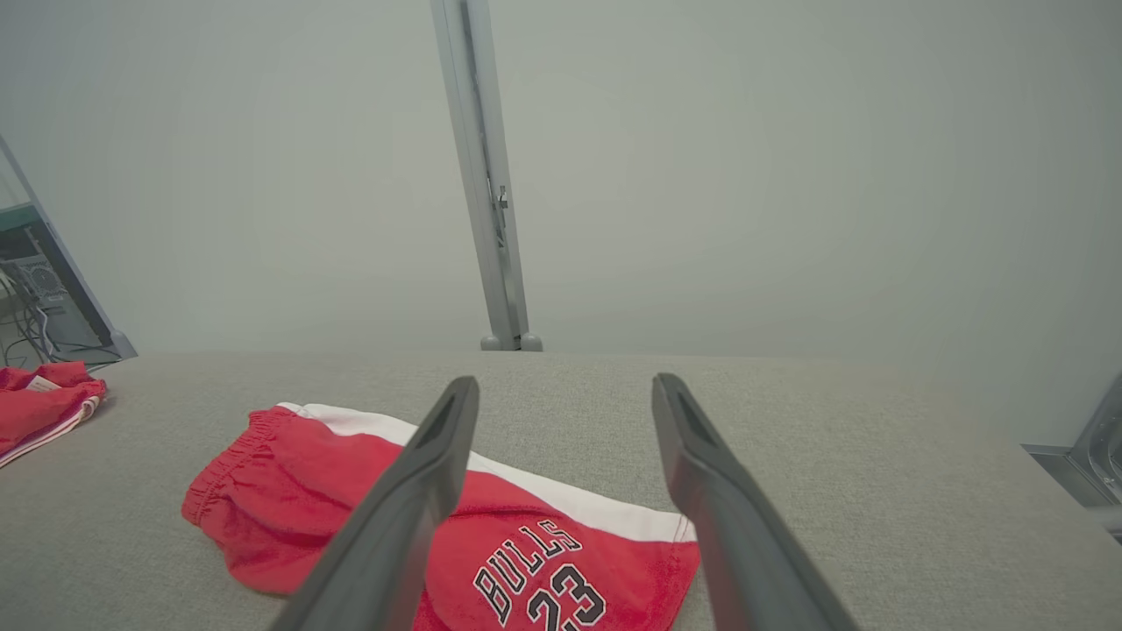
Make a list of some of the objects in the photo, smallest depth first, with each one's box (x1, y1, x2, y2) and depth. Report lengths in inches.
- red and white garment: [182, 403, 699, 631], 9.0 in
- metal post: [430, 0, 543, 351], 22.7 in

